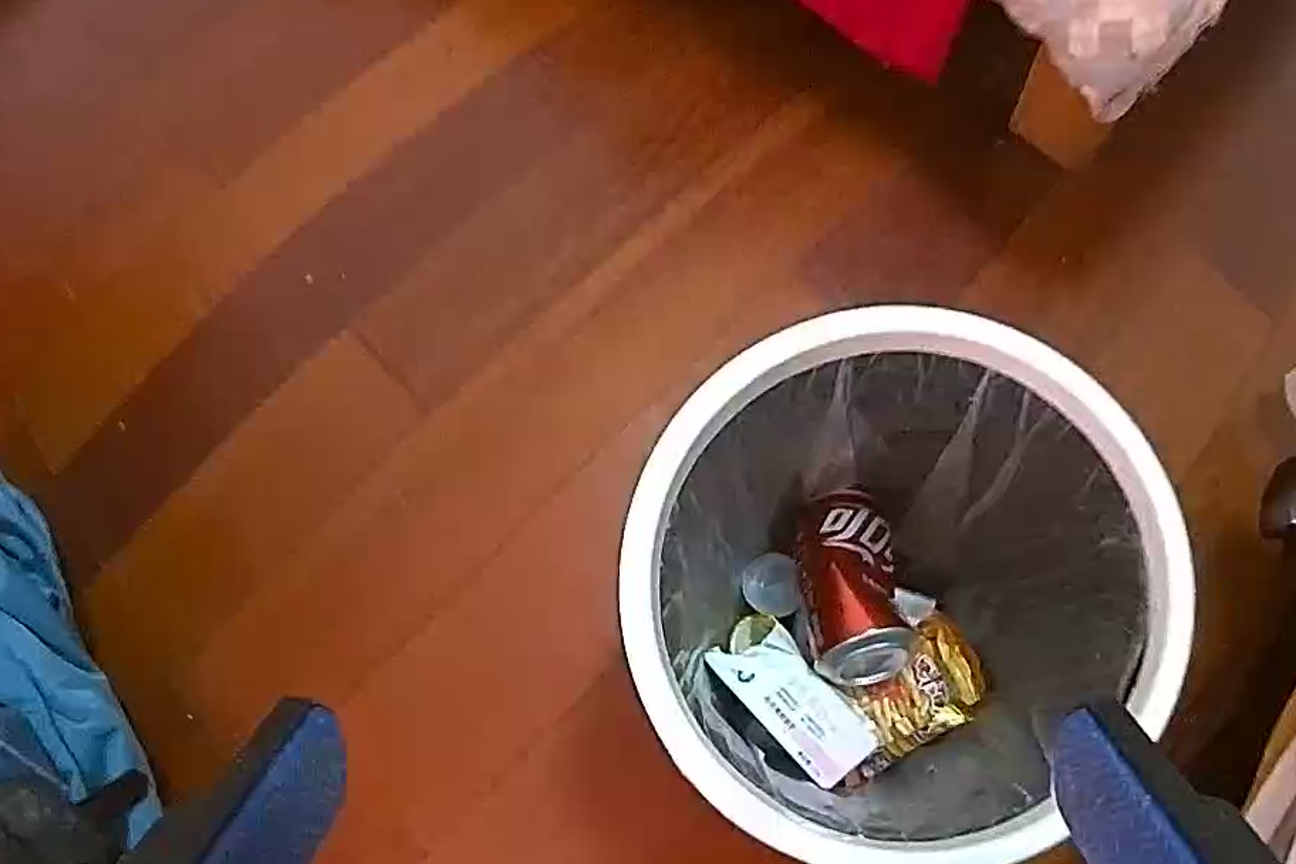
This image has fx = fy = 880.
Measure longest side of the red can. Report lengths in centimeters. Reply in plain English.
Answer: Approximately 11.5 centimetres.
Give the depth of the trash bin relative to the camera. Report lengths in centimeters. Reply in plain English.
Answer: Roughly 44.1 centimetres.
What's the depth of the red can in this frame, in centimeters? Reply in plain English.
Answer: I'd estimate 47.8 centimetres.
